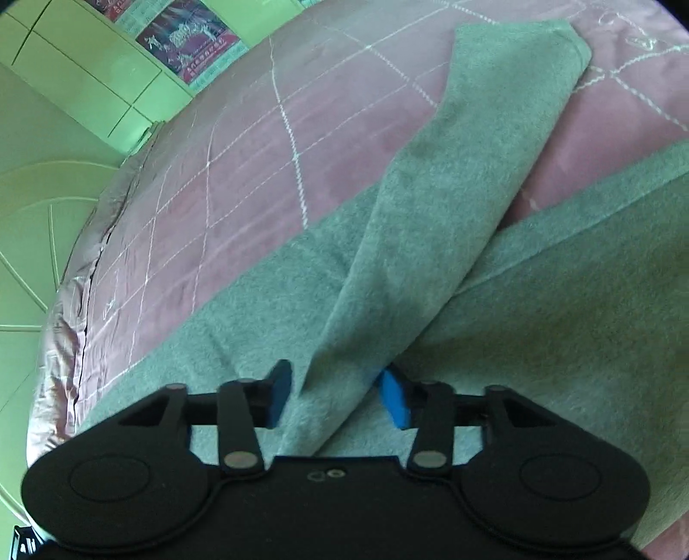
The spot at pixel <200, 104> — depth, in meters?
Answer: 0.803
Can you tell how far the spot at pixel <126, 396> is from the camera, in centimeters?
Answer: 27.3
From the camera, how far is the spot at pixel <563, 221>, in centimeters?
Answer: 12.1
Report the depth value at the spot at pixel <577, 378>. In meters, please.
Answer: 0.098
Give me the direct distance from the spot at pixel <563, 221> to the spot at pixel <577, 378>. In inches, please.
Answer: 2.8
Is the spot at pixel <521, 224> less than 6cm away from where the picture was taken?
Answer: No.
